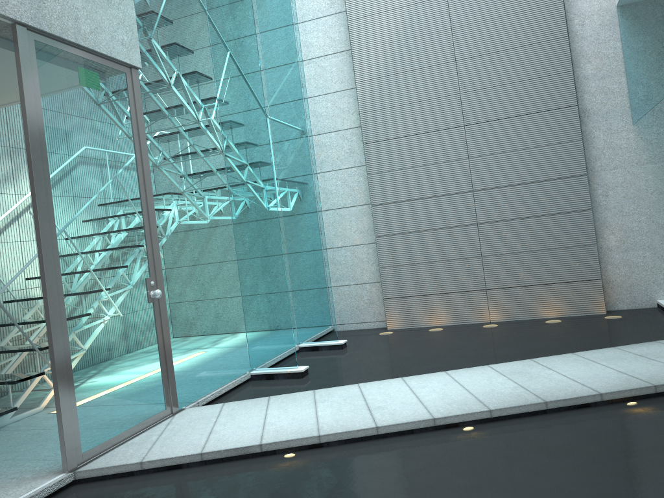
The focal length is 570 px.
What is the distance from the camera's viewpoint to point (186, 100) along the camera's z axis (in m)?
3.91

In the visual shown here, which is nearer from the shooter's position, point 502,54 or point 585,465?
point 585,465

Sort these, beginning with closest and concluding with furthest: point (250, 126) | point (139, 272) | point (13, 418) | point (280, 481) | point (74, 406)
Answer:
1. point (280, 481)
2. point (74, 406)
3. point (139, 272)
4. point (13, 418)
5. point (250, 126)

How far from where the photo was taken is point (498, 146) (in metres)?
5.31

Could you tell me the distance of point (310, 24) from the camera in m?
6.08

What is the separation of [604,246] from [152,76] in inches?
161

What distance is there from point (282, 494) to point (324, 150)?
4.28m

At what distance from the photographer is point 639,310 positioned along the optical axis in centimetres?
502

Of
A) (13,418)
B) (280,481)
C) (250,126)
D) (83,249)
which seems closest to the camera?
(280,481)

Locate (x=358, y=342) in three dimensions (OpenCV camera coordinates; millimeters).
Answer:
(245, 1030, 5238)

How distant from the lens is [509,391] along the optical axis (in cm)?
294

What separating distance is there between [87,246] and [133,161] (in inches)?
25.4

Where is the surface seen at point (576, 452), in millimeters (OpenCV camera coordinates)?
(951, 872, 2239)

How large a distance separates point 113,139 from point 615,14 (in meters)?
4.48

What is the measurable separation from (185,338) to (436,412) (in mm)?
1621

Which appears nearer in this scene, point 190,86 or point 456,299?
point 190,86

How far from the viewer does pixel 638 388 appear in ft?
8.98

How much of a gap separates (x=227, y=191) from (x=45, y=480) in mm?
2304

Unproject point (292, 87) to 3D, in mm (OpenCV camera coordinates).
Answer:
(-356, -1268, 5135)

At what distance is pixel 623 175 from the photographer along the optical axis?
5.16m

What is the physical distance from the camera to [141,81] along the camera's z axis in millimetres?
3450

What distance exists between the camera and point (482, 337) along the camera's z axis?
15.5ft

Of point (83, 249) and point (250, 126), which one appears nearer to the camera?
point (83, 249)
